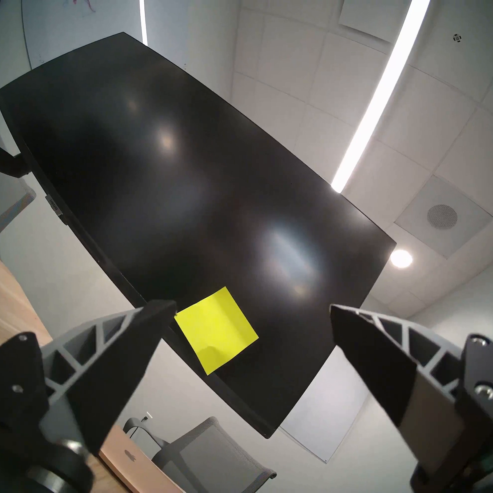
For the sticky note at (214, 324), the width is 73 millimeters.
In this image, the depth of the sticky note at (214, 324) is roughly 280 millimeters.
